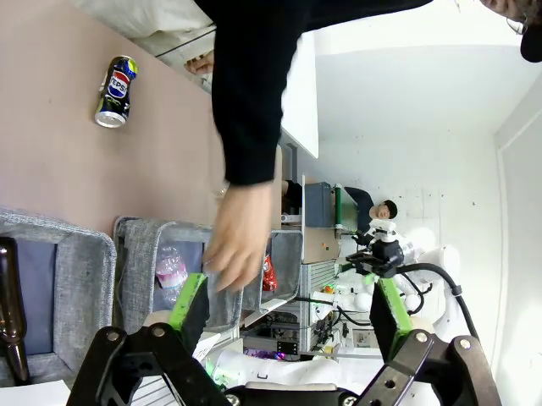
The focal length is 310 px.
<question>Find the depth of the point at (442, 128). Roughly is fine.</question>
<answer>About 278 cm.</answer>
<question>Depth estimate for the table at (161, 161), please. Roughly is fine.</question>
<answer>About 57 cm.</answer>
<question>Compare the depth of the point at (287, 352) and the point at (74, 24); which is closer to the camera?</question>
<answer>The point at (74, 24).</answer>
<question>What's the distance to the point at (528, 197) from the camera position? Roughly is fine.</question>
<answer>About 207 cm.</answer>
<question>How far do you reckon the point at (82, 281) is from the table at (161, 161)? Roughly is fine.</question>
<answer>About 29 cm.</answer>
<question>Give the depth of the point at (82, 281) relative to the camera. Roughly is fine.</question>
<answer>About 36 cm.</answer>
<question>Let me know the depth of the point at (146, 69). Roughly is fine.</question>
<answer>About 52 cm.</answer>
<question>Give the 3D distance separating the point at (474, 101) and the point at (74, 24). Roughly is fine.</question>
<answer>About 281 cm.</answer>
